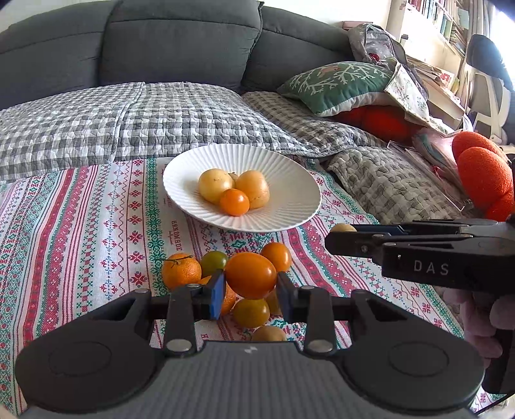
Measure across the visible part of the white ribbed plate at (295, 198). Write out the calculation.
Real size ≈ 20.6 cm
Edges: (163, 173), (320, 203)
Size in pixels = √((320 - 163)² + (203 - 173)²) = 160 px
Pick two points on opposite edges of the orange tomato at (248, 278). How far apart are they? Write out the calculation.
Real size ≈ 2.9 cm
Edges: (240, 295), (260, 255)
Size in pixels = √((260 - 240)² + (295 - 255)²) = 45 px
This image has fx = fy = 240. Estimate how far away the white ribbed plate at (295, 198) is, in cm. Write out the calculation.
Depth = focal length · real size / size in pixels = 240 · 20.6 / 160 = 30.9 cm
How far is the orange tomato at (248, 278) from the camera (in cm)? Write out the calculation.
Depth = focal length · real size / size in pixels = 240 · 2.9 / 45 = 15.5 cm
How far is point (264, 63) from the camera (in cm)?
78.5
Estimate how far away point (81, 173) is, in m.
0.321
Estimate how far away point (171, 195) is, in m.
0.260
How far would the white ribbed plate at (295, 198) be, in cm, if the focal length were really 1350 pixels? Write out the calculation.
Depth = focal length · real size / size in pixels = 1350 · 20.6 / 160 = 173.8 cm
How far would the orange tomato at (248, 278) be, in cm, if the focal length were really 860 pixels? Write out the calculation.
Depth = focal length · real size / size in pixels = 860 · 2.9 / 45 = 55.4 cm
